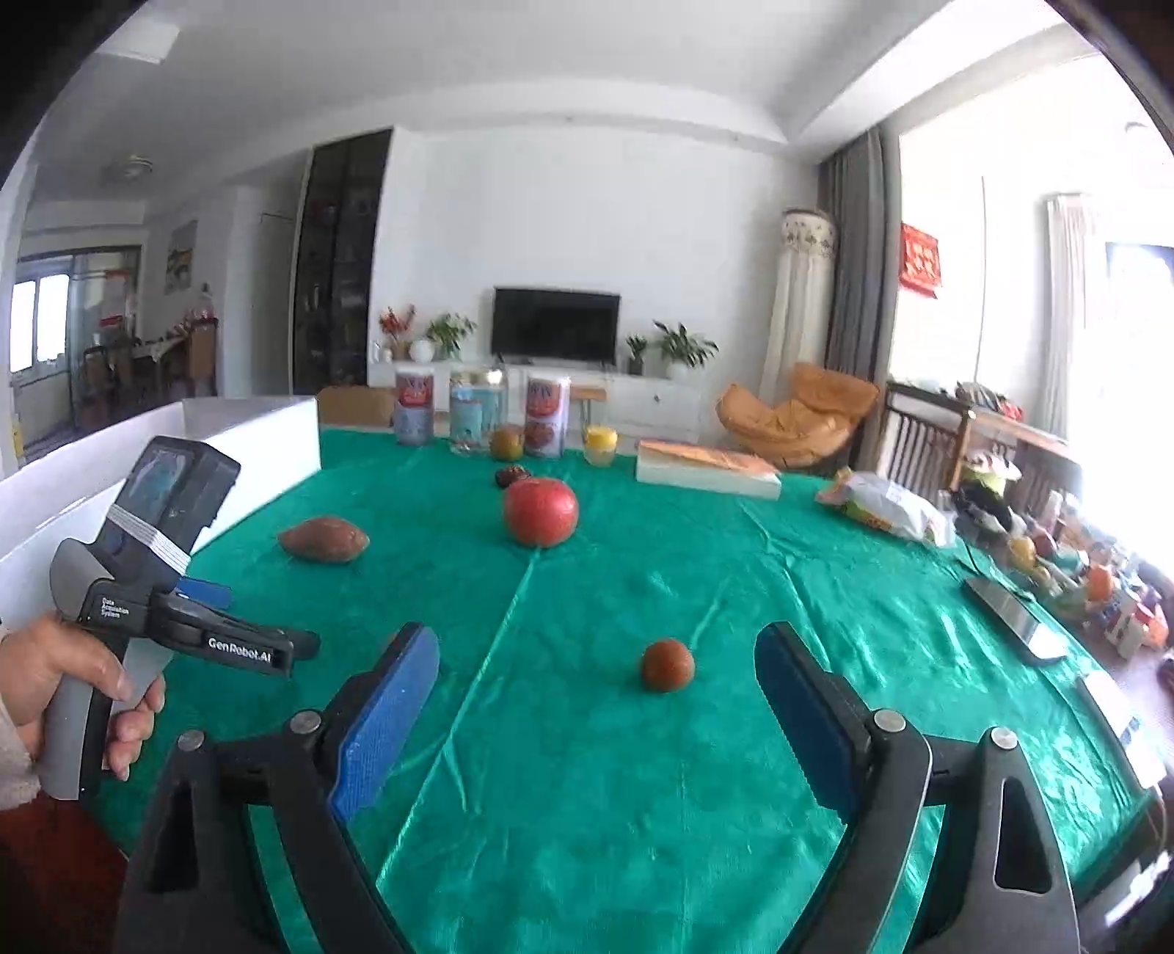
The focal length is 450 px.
Comparing the apple and the small brown fruit at (665, 665), the physically smaller object is the small brown fruit.
The vertical direction in the picture that takes the small brown fruit at (665, 665) to the book is up.
The horizontal direction the book must move in the image to reach the sweet potato is left.
The sweet potato, when compared with the small brown fruit at (665, 665) in the photo, sits on the left.
To reach the sweet potato, the apple would have to move horizontally in the image, toward the left.
Along the camera's depth axis, the book relative to the apple is farther.
The vertical direction in the picture that takes the apple to the small brown fruit at (665, 665) is down.
the depth move for the sweet potato to reach the book, relative to the camera, is farther
